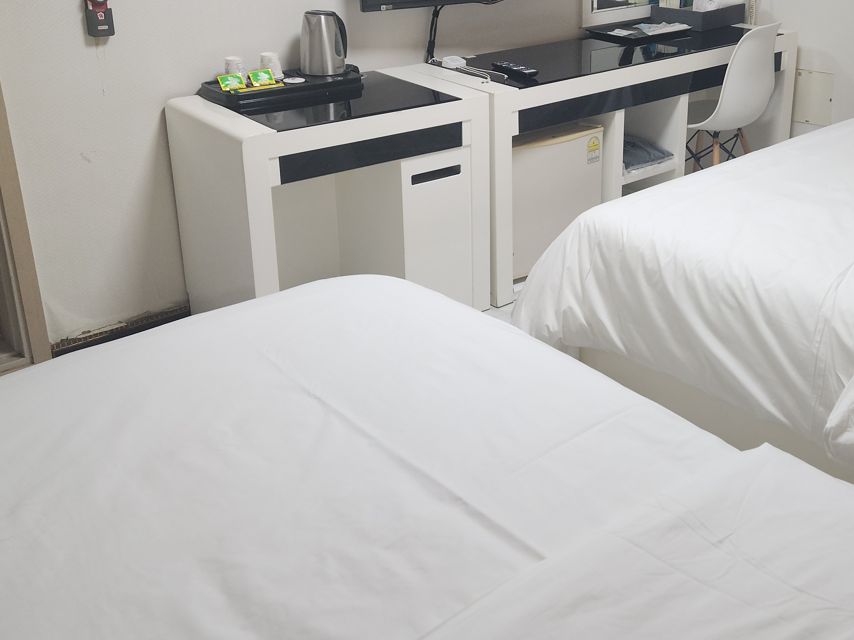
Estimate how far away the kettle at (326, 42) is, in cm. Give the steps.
Endpoints: (323, 10), (323, 75)
Actual size ≈ 20.2 cm
Apparent size = 75 - 10 = 65 px
Focal length ≈ 1010 px
Distance = focal length * actual size / apparent size = 1010 * 20.2 / 65 = 313.9 cm
